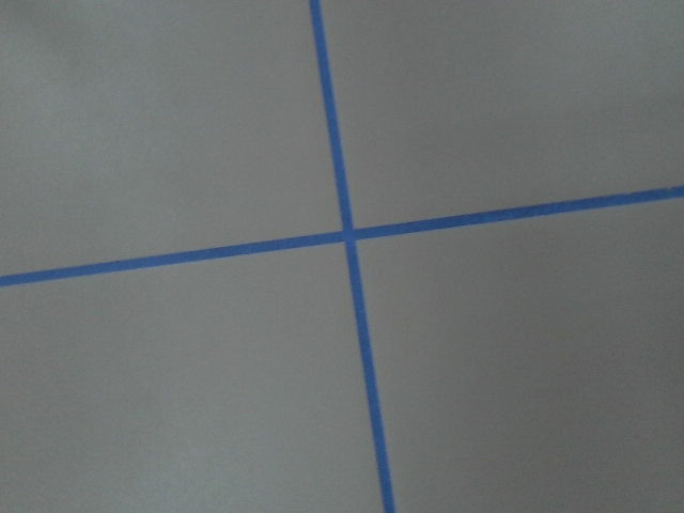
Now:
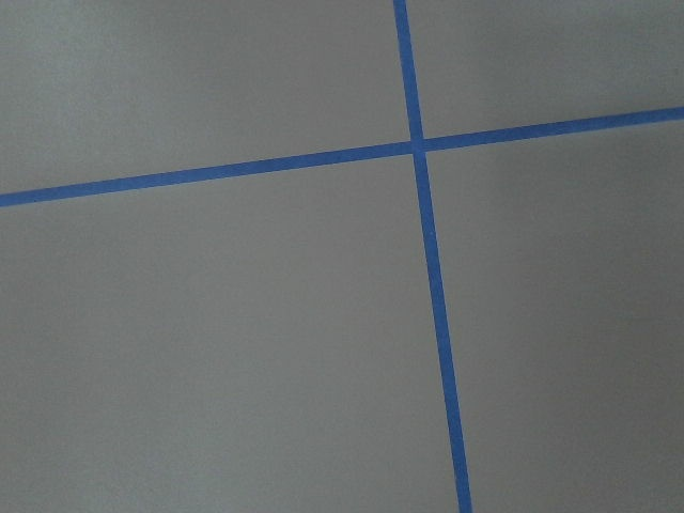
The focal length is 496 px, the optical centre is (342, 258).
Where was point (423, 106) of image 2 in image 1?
[353, 200]
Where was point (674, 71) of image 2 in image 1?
[585, 161]
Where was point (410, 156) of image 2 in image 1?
[342, 244]
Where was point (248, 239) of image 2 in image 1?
[202, 320]
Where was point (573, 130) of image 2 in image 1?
[489, 220]
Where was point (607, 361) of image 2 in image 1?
[522, 431]
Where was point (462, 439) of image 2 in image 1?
[390, 499]
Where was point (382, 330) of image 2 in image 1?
[318, 401]
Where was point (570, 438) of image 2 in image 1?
[488, 500]
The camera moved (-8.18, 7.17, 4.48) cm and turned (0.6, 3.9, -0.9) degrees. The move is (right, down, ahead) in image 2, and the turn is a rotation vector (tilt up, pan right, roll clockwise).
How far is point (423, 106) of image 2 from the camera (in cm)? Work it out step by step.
Match in image 1: (353, 200)
Lens distortion: small
Without the rotation = (353, 200) rotated by (-0.6, -3.9, 0.9) degrees = (320, 205)
Parallax in x = 320 − 423 = -103 px
Pixels from centre = 320 − 342 = -22 px
Depth = (focal length × move right − pixels from centre × move ahead) ÷ parallax = (496 × (-8.18) − (-22) × 4.48) ÷ (-103) = (-4057.28 − (-98.56)) ÷ (-103) = -3958.72 ÷ (-103) = 38.4 cm
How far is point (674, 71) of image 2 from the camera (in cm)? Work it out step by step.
Match in image 1: (585, 161)
Lens distortion: small
Without the rotation = (585, 161) rotated by (-0.6, -3.9, 0.9) degrees = (545, 173)
Parallax in x = 545 − 674 = -129 px
Pixels from centre = 545 − 342 = 203 px
Depth = (focal length × move right − pixels from centre × move ahead) ÷ parallax = (496 × (-8.18) − 203 × 4.48) ÷ (-129) = (-4057.28 − 909.44) ÷ (-129) = -4966.72 ÷ (-129) = 38.5 cm
